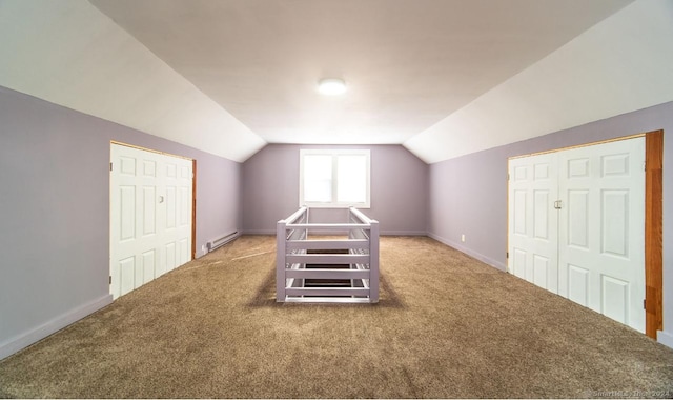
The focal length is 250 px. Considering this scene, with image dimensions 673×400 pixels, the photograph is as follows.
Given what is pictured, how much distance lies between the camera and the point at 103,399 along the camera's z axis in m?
1.46

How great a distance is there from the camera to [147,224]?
334 centimetres

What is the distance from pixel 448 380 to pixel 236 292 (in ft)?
7.93

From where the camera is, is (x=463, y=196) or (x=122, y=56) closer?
(x=122, y=56)

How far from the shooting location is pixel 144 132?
3242 mm

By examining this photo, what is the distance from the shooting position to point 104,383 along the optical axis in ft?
5.17

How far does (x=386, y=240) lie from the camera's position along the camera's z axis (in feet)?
20.2

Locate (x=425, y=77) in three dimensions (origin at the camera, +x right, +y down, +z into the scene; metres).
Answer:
(0.97, -1.33, 2.72)

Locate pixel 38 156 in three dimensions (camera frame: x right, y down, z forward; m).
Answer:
(-2.43, -0.36, 2.03)

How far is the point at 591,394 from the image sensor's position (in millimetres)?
1521

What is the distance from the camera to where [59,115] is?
86.5 inches

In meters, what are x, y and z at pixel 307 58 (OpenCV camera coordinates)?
(-0.27, -1.32, 2.33)

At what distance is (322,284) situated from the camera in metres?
4.05

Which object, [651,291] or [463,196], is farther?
[463,196]

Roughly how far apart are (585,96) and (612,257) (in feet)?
5.19

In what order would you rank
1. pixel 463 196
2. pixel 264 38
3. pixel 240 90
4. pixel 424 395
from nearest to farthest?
pixel 424 395, pixel 264 38, pixel 240 90, pixel 463 196

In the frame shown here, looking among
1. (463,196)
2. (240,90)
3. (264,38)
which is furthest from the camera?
(463,196)

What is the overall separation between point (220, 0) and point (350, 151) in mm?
5243

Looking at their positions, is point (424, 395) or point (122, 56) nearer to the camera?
point (424, 395)

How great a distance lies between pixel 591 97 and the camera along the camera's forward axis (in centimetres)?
237

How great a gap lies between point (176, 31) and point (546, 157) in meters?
4.18

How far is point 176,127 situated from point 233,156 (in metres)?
2.26

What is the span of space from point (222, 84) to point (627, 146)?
417 cm
